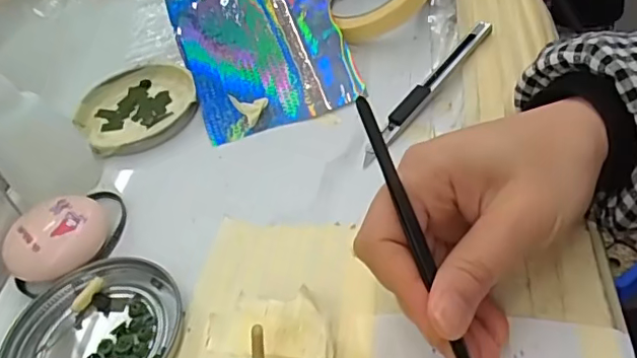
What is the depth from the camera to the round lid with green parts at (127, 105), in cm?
37.8
